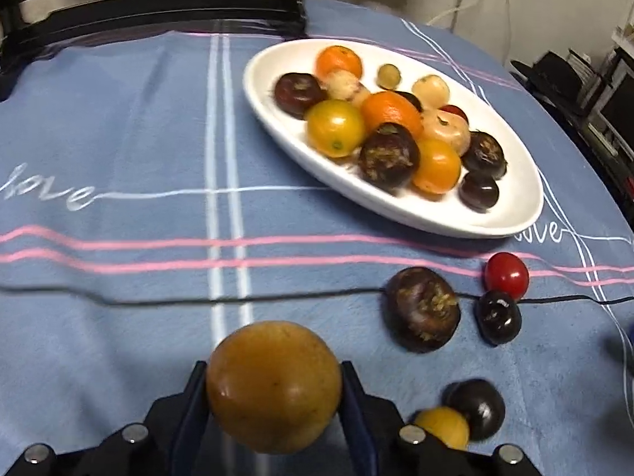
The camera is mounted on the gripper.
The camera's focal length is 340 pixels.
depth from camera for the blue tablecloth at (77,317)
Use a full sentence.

The camera is separated from the blue tablecloth at (77,317) by 14.3 centimetres.

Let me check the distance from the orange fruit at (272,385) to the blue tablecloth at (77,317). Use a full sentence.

The straight-line distance between the orange fruit at (272,385) and the blue tablecloth at (77,317) is 10.4 centimetres.

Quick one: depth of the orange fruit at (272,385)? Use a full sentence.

Seen from the camera, the orange fruit at (272,385) lies at a depth of 9.6 centimetres.

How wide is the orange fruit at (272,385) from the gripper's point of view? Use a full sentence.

The orange fruit at (272,385) is approximately 4.3 centimetres in width.

